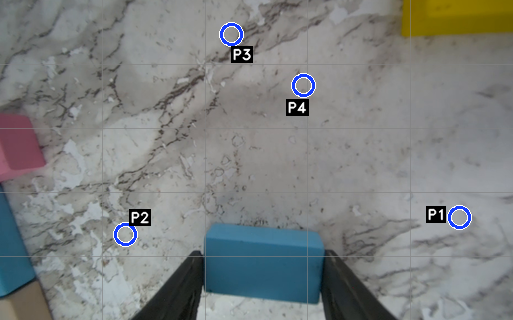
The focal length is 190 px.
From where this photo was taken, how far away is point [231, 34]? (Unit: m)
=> 0.092 metres
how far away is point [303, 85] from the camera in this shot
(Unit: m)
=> 0.092 metres
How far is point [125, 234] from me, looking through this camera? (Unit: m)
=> 0.109 metres
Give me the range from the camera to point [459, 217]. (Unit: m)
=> 0.094 metres
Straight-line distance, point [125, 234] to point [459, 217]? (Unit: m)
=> 0.180 metres
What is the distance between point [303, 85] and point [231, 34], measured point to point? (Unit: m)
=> 0.044 metres
